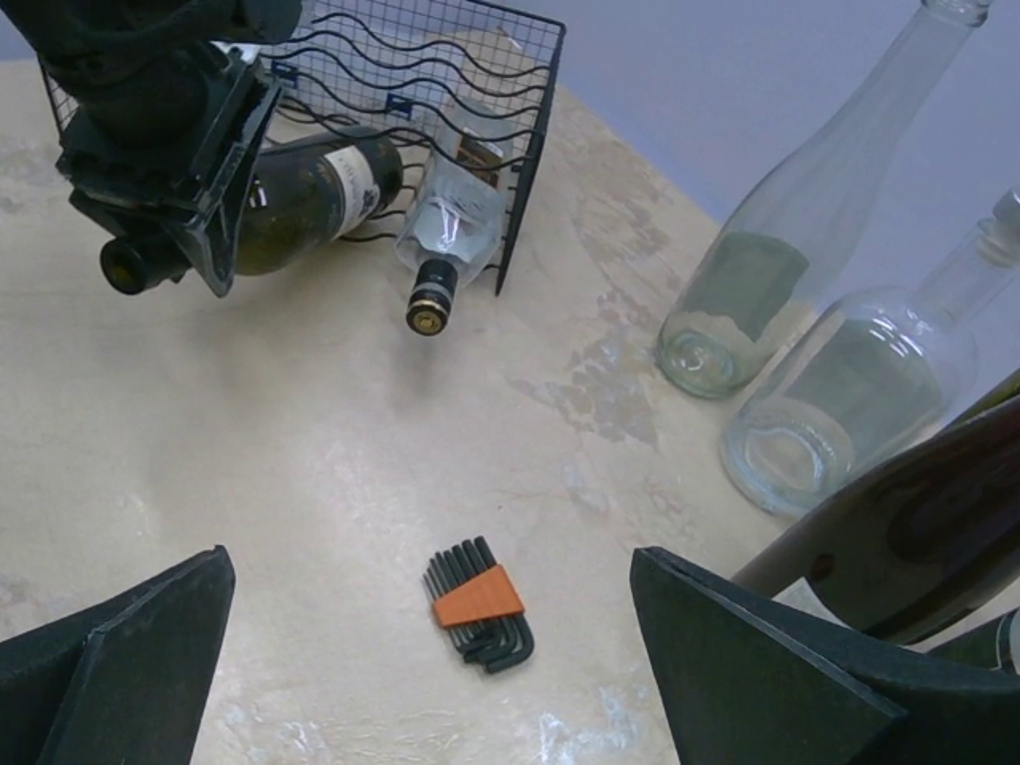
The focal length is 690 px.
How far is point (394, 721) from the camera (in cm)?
35.6
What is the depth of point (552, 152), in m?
0.751
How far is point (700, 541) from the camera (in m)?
0.464
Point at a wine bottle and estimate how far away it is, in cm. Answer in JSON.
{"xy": [929, 533], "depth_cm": 28.8}
